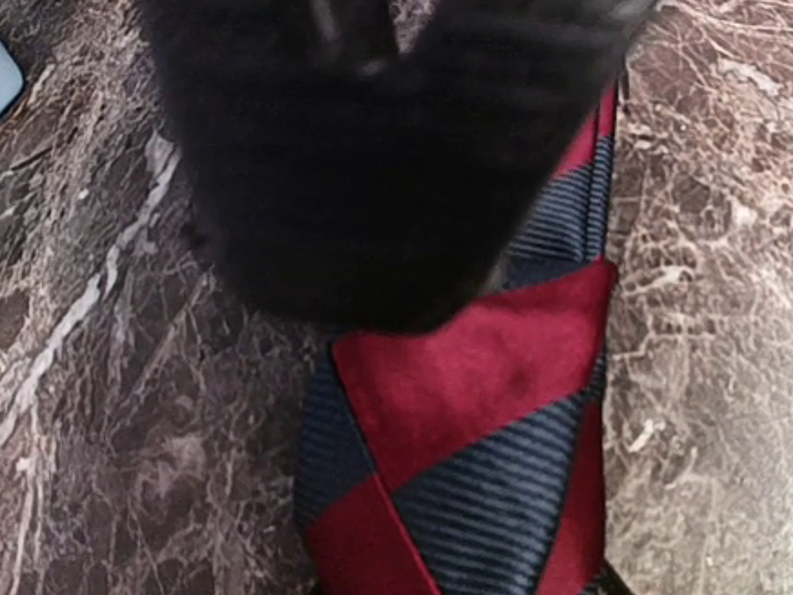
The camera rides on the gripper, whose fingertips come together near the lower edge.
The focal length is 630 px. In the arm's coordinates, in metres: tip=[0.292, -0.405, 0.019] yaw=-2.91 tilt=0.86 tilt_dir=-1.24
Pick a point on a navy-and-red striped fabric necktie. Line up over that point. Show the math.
Navy-and-red striped fabric necktie: pixel (451, 515)
Spot straight below the gripper: (468, 586)
Offset right in the picture ≈ 0.003 m
Offset up in the picture ≈ 0.012 m
Picture right, in the arm's axes = (cos(yaw), sin(yaw)) = (cos(-2.91), sin(-2.91)) = (-0.973, -0.230)
Picture up, in the arm's axes = (-sin(yaw), cos(yaw)) = (0.230, -0.973)
Move = offset right · picture right + offset up · picture up = 0.003 · (-0.973, -0.230) + 0.012 · (0.230, -0.973) = (0.000, -0.012) m
New position = tip + move = (0.292, -0.405) + (0.000, -0.012) = (0.292, -0.417) m
Length of the move = √(0.000² + (-0.012)²) = 0.012 m
Lined up before moving (within 0.02 m)? 0.012 < 0.02, so yes
